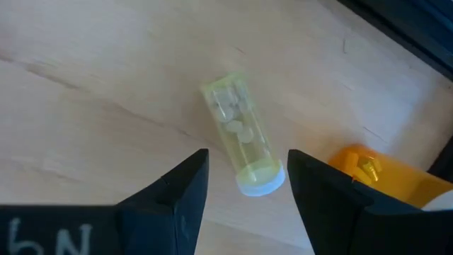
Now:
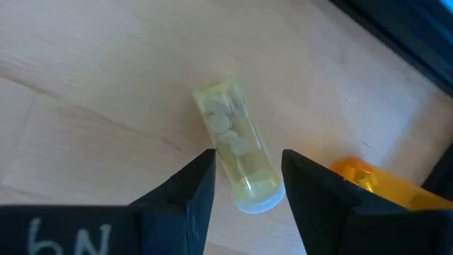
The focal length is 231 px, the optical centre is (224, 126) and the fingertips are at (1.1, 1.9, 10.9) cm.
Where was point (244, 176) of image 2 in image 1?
[247, 164]
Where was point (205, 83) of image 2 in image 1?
[213, 76]
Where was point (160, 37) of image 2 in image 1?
[169, 34]
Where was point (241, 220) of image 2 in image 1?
[243, 201]
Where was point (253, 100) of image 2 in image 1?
[256, 91]
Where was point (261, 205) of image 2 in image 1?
[262, 188]
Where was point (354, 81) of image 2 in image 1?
[356, 71]
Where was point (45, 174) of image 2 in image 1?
[75, 159]
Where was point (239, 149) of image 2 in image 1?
[244, 137]
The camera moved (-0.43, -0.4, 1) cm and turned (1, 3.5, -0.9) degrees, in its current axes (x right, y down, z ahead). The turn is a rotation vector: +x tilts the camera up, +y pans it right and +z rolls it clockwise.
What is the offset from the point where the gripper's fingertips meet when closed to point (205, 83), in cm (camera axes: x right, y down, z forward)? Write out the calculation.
Same point in image 1: (213, 76)
Lens distortion: small
Corrected for the turn = (213, 76) rotated by (-1, -3.5, 0.9) degrees = (200, 80)
Disparity in x = 200 - 205 = -5 px, too small to triangulate
Depth ≈ 10.7 cm
Right of the camera = (x - centre x) · depth / focal length = (205 - 224) · 10.7 / 231 = -0.9 cm
Down from the camera = (y - centre y) · depth / focal length = (83 - 126) · 10.7 / 231 = -2.0 cm
Offset = (right, down, depth) - fingertips = (-0.9, -2.0, 10.7) - (1.1, 1.9, 10.9) = (-2.0, -3.9, -0.2) cm
Is that point where the fingertips would close? no
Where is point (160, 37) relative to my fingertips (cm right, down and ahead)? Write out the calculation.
Same point in image 1: (169, 34)
Lens distortion: small
Corrected for the turn = (169, 34) rotated by (-1, -3.5, 0.9) degrees = (156, 36)
Disparity in x = 156 - 160 = -4 px, too small to triangulate
Depth ≈ 9.8 cm
Right of the camera = (x - centre x) · depth / focal length = (160 - 224) · 9.8 / 231 = -2.7 cm
Down from the camera = (y - centre y) · depth / focal length = (37 - 126) · 9.8 / 231 = -3.8 cm
Offset = (right, down, depth) - fingertips = (-2.7, -3.8, 9.8) - (1.1, 1.9, 10.9) = (-3.8, -5.7, -1.1) cm
Is that point where the fingertips would close? no
